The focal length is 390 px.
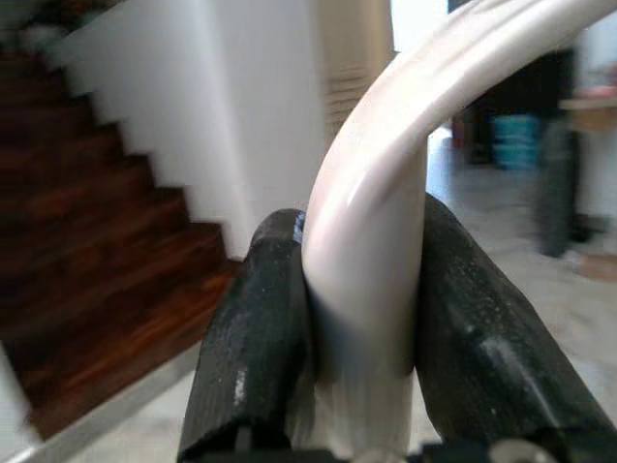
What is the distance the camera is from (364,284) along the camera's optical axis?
0.06 metres

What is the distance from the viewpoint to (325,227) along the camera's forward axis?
61 millimetres

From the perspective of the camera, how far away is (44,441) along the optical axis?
2.957 feet

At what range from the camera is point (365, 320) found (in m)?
0.07

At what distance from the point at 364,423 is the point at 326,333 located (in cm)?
2.4

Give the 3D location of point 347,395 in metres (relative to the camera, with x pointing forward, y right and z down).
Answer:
(0.075, 0.007, 0.031)

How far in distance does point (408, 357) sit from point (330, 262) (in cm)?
2.6

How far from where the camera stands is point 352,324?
0.07 m

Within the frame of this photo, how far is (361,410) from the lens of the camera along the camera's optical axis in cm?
7.7

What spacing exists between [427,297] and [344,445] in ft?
0.13

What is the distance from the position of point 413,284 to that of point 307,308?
18mm

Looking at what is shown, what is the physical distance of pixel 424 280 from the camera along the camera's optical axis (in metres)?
0.07

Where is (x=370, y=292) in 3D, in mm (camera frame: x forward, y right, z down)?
(63, 10, 10)

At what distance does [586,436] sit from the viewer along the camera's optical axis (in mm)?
73

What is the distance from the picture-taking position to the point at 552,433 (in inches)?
2.92

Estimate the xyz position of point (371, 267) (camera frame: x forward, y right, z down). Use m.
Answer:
(0.061, 0.010, 0.006)
